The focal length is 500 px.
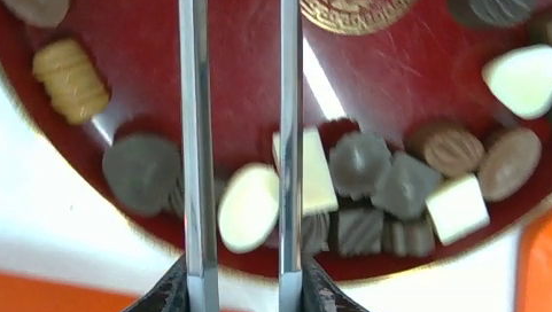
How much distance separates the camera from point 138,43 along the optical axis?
20.8 centimetres

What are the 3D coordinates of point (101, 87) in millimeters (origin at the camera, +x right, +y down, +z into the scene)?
(-72, -28, 203)

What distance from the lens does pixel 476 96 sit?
0.246 metres

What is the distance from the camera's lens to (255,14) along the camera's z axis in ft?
0.703

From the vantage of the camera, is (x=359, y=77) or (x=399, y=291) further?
(x=399, y=291)

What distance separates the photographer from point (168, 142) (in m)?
0.207

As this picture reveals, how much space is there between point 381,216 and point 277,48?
0.092m

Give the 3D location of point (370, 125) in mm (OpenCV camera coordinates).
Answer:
(44, -14, 238)

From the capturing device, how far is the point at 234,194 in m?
0.217

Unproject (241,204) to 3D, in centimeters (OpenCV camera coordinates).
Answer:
(-1.5, 2.2, 21.8)

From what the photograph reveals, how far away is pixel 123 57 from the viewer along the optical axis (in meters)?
0.208

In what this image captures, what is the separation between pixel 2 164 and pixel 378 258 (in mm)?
180

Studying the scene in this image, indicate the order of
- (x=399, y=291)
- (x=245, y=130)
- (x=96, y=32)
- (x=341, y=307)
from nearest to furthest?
(x=341, y=307) → (x=96, y=32) → (x=245, y=130) → (x=399, y=291)

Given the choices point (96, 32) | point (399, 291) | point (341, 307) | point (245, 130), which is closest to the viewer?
point (341, 307)

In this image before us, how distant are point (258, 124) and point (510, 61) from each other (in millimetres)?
114

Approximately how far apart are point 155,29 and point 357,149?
3.94 inches

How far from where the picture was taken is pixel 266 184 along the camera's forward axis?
8.63 inches

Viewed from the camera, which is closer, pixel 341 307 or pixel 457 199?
pixel 341 307

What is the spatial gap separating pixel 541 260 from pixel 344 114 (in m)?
0.151

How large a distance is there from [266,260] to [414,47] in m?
0.119

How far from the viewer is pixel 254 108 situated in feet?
0.737

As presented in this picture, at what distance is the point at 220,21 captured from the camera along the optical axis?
21.2 centimetres
